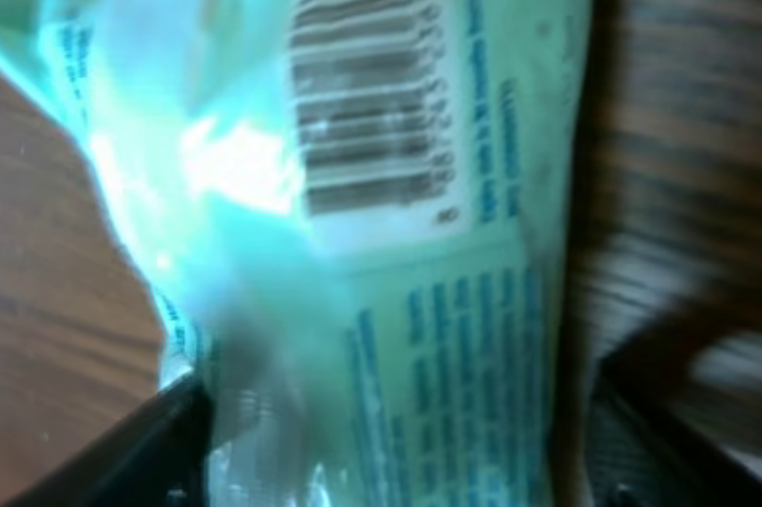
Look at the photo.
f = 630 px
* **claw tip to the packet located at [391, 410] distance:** 17 mm
